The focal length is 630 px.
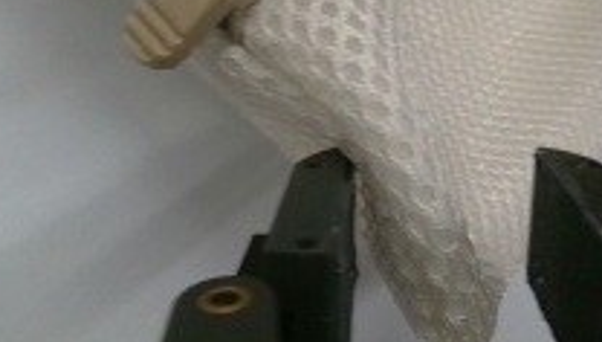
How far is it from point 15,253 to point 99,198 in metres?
0.02

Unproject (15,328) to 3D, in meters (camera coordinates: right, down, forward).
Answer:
(-0.052, 0.029, 0.122)

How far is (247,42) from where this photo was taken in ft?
0.32

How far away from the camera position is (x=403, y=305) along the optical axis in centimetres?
10.4

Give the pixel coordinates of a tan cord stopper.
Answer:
(177,10)

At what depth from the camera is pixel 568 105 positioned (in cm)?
16.6

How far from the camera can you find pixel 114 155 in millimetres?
139

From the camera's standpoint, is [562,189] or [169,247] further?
[169,247]

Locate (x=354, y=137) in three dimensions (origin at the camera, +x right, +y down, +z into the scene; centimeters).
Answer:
(0.8, -0.5, 9.6)

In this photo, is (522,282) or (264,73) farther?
(522,282)

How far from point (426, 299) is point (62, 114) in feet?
0.29

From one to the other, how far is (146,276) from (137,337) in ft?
0.04

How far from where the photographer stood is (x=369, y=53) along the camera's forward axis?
9.4 centimetres

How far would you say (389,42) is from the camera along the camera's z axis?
3.78 inches

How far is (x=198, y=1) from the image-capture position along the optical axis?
9.2 centimetres

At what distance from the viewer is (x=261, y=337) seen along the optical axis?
0.06m

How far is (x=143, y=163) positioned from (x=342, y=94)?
0.06 metres
